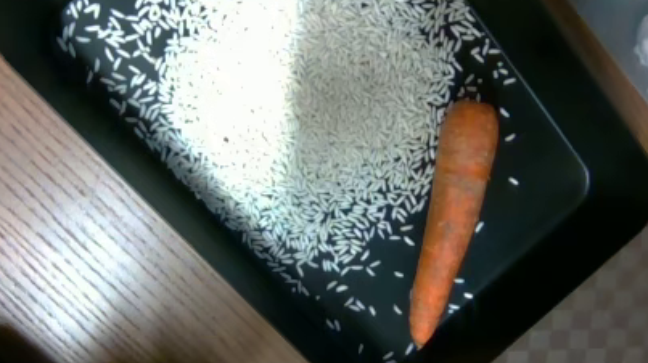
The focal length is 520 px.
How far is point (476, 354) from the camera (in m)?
0.272
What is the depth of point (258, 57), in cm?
25.3
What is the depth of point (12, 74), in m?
0.243
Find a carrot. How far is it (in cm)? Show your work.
Position in the image: (468, 142)
Endpoints: (433, 334), (475, 103)
Apparent span = √((475 - 433)² + (334 - 103)²) = 235 px
Real span ≈ 12.2 cm
Depth = focal length · real span / apparent span = 520 · 12.2 / 235 = 27.0 cm
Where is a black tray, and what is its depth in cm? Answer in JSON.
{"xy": [561, 220], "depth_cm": 29.1}
